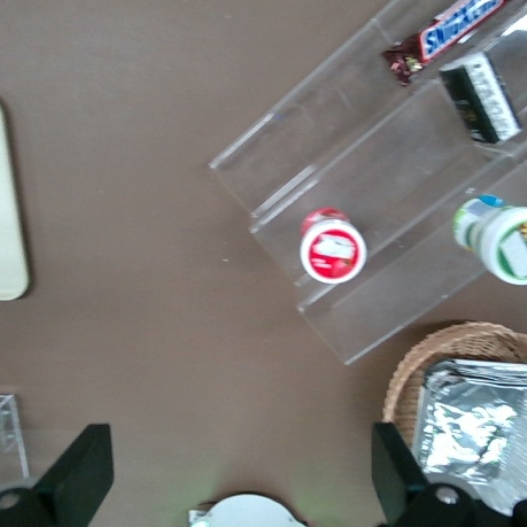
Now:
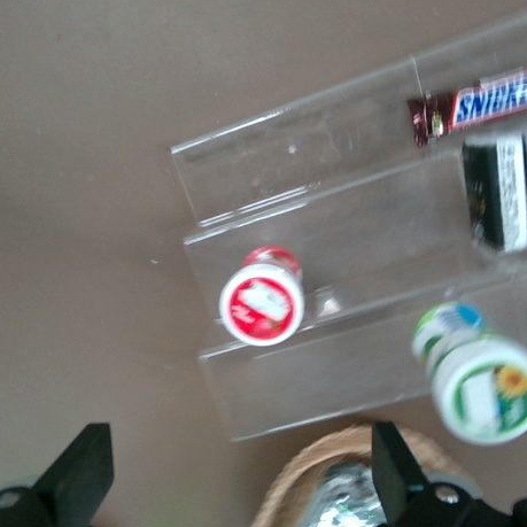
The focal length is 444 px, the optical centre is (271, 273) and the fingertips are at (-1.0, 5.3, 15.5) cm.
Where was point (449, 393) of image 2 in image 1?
[493, 256]
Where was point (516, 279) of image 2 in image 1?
[518, 160]
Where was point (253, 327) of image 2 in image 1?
[333, 270]
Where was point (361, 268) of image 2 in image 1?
[393, 199]
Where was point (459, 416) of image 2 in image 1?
[507, 269]
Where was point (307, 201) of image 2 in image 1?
[333, 164]
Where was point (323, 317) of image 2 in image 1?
[379, 245]
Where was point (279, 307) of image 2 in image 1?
[347, 247]
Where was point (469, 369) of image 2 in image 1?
[501, 234]
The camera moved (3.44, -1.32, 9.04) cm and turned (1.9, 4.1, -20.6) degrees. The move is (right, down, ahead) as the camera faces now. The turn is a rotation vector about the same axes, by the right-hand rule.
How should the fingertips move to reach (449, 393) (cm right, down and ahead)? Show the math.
Match in image 1: (493, 256)
Lens distortion: small
With the camera's turn undone = (493, 256) rotated by (-1.9, -4.1, 20.6) degrees = (445, 342)
Parallax in y = 342 - 393 = -51 px
Pixels from centre = 342 - 273 = 69 px
Depth = (focal length · move down - pixels from centre · move ahead) / parallax = (444 · (-1.32) - 69 · 9.04) / (-51) = (-586.08 - 623.76) / (-51) = -1209.84 / (-51) = 23.7 cm
Right of the camera = (x - centre x) · depth / focal length = (449 - 271) · 23.7 / 444 = 9.5 cm
Down from the camera = (y - centre y) · depth / focal length = (393 - 273) · 23.7 / 444 = 6.4 cm
Offset = (right, down, depth) - fingertips = (9.5, 6.4, 23.7) - (-1.0, 5.3, 15.5) = (10.5, 1.1, 8.2) cm
If I closed now, would that point be between the fingertips? no
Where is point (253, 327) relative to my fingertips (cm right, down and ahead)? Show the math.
Match in image 1: (333, 270)
Lens distortion: small
With the camera's turn undone = (333, 270) rotated by (-1.9, -4.1, 20.6) degrees = (296, 301)
Parallax in x = 296 - 253 = 43 px
Pixels from centre = 296 - 271 = 25 px
Depth = (focal length · move right - pixels from centre · move ahead) / parallax = (444 · 3.44 - 25 · 9.04) / 43 = (1527.36 - 226) / 43 = 1301.36 / 43 = 30.3 cm
Right of the camera = (x - centre x) · depth / focal length = (253 - 271) · 30.3 / 444 = -1.2 cm
Down from the camera = (y - centre y) · depth / focal length = (327 - 273) · 30.3 / 444 = 3.7 cm
Offset = (right, down, depth) - fingertips = (-1.2, 3.7, 30.3) - (-1.0, 5.3, 15.5) = (-0.2, -1.6, 14.8) cm
If I closed now, would that point be between the fingertips? no
